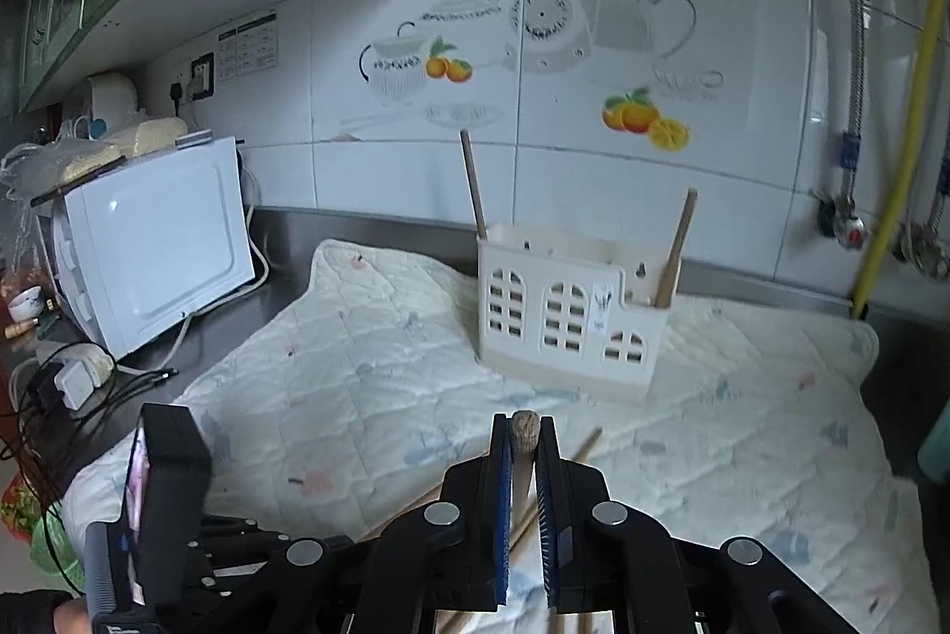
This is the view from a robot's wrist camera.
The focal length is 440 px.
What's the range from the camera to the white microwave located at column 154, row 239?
~44.3 cm
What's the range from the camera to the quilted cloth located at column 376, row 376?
~44.9 cm
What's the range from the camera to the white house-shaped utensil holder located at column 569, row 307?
~40.9 cm
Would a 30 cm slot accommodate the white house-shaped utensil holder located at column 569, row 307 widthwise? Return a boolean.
true
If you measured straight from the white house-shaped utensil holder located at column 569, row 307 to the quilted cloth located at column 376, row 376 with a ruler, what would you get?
~21.4 cm
